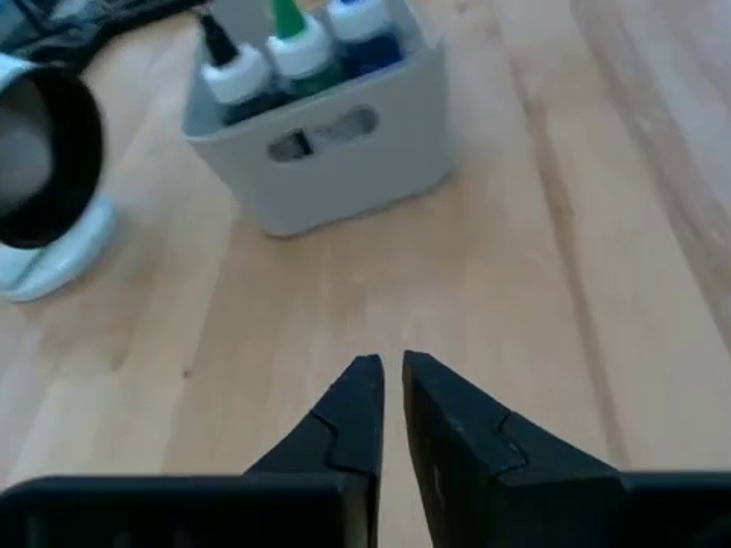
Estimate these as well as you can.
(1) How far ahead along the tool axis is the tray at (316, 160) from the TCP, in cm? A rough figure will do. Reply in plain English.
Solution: Counting only the direction the gripper points, the tray at (316, 160) is ahead of the jaw tips by 16 centimetres.
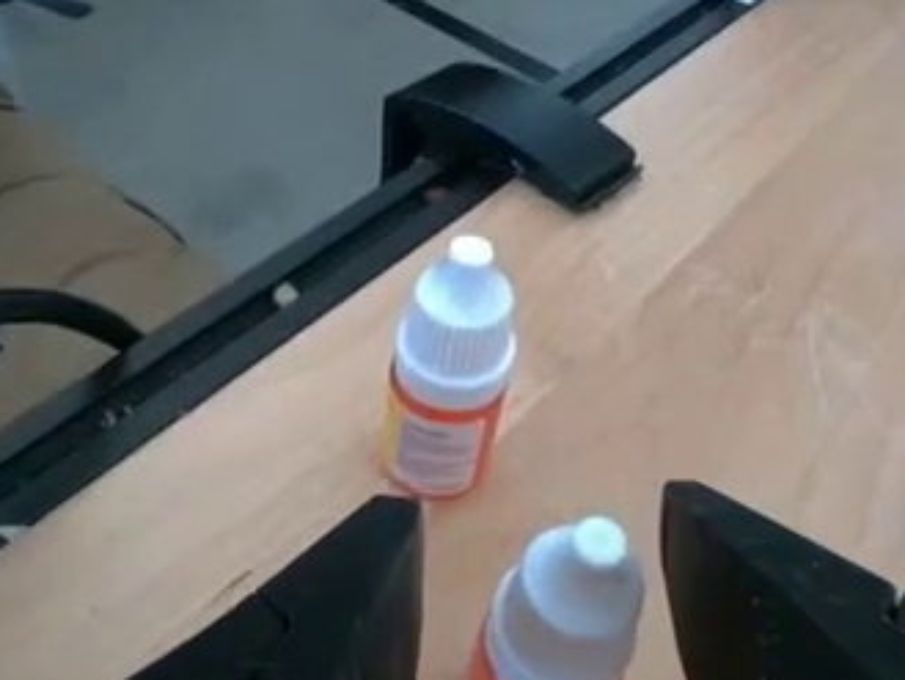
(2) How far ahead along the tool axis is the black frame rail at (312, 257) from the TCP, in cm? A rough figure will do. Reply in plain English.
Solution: Counting only the direction the gripper points, the black frame rail at (312, 257) is ahead of the jaw tips by 9 centimetres.
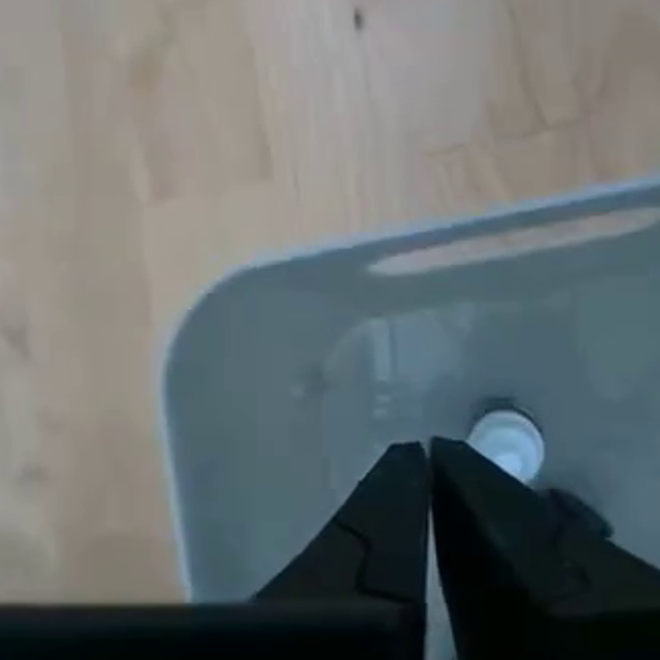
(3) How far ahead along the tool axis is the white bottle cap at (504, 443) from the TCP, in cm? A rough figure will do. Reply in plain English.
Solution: Counting only the direction the gripper points, the white bottle cap at (504, 443) is ahead of the jaw tips by 5 centimetres.
